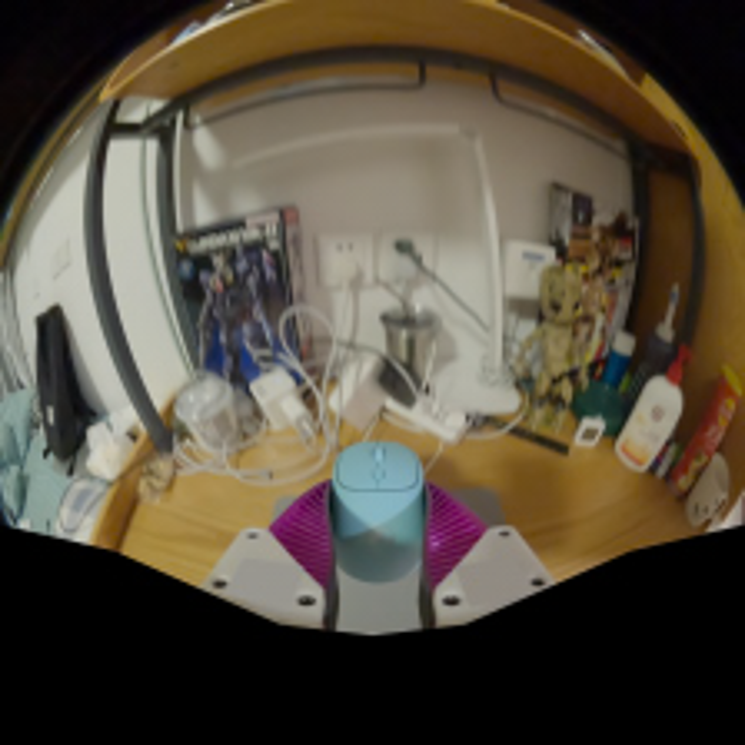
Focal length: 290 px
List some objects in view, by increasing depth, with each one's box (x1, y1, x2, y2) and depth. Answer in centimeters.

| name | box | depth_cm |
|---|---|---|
| wooden Groot figurine | [516, 266, 589, 426] | 33.3 |
| clear plastic container | [176, 372, 239, 452] | 34.4 |
| white charging cable | [173, 306, 336, 486] | 35.1 |
| white charging cable | [339, 339, 419, 399] | 35.7 |
| robot model kit box | [176, 206, 313, 392] | 36.6 |
| white power adapter | [329, 353, 386, 432] | 37.7 |
| white power strip | [386, 396, 469, 446] | 38.8 |
| white power adapter | [249, 369, 316, 442] | 39.7 |
| metal cup | [379, 309, 439, 386] | 40.0 |
| white desk lamp | [432, 130, 522, 416] | 45.3 |

